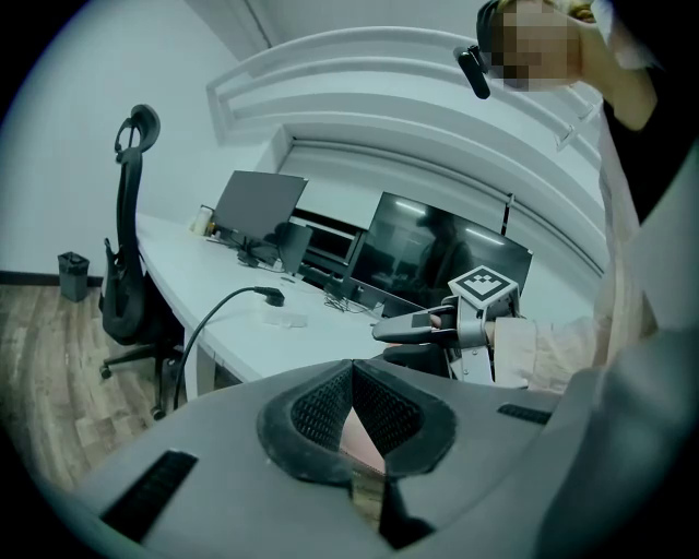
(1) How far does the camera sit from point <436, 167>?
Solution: 89.4 cm
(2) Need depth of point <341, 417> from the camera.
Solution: 8.7 cm
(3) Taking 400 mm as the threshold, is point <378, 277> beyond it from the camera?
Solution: yes
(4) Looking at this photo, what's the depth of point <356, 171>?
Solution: 105.2 cm
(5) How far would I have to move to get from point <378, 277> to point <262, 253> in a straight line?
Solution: 65.8 cm
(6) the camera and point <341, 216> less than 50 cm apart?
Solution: no
